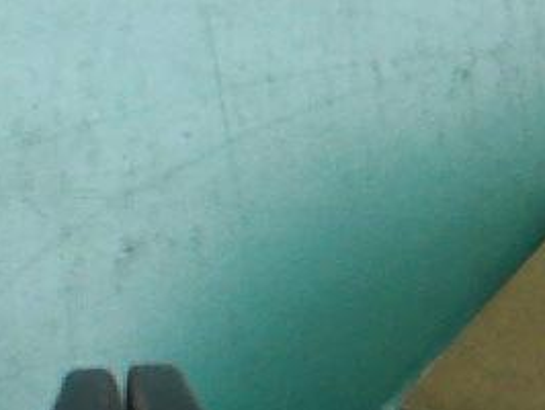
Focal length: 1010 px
range to the spot at (388,253) (inches): 11.1
range to the spot at (44,361) (inches): 9.3
range to the spot at (226,349) (inches): 10.1
range to the spot at (427,162) (inches): 11.4
range to the spot at (64,132) (inches): 9.6
range to the spot at (418,97) (inches): 11.5
the spot at (388,253) to the spot at (427,162) straight line (inches): 1.1
the spot at (226,349) ↔ the spot at (64,132) distance (inches): 2.7
